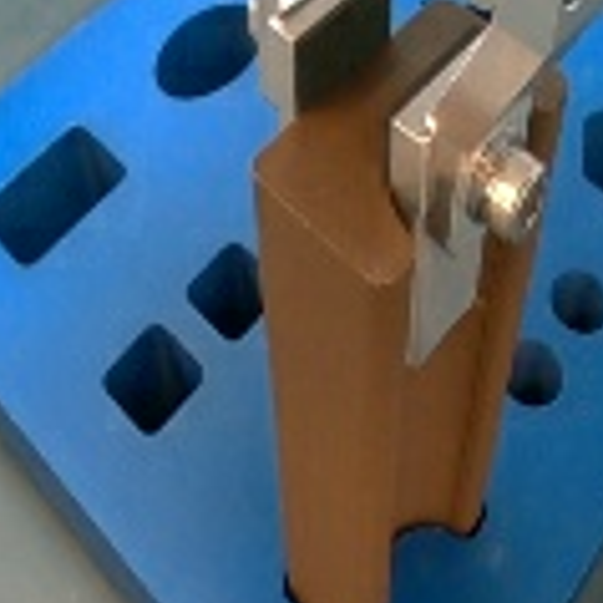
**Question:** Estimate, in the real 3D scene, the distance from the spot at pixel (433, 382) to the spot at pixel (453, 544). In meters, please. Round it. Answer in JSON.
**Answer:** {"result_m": 0.06}

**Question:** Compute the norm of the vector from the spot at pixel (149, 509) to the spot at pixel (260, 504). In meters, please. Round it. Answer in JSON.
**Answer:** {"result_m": 0.03}

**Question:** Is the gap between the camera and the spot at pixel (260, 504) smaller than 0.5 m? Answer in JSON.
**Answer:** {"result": true}

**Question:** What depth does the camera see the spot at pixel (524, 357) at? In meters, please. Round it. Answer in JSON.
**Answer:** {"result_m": 0.23}

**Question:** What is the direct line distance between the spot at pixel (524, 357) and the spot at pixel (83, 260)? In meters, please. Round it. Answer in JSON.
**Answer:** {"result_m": 0.13}

